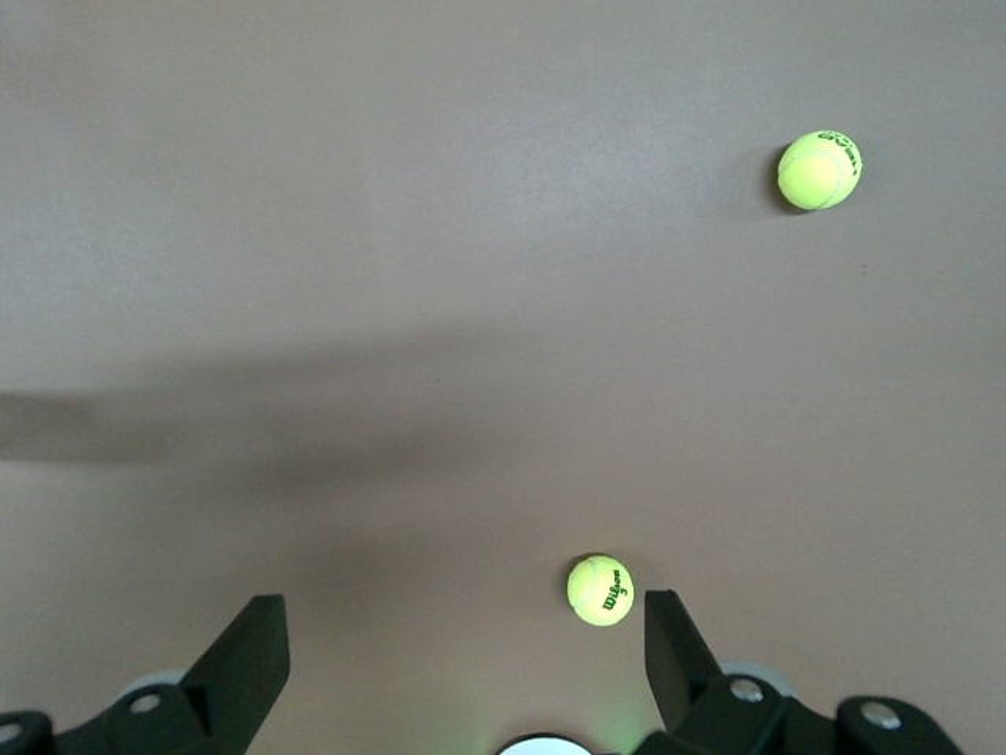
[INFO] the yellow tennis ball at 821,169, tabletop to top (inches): 2.3
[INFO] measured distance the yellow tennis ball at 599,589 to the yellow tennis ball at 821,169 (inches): 17.2
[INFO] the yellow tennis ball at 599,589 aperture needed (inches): 2.6
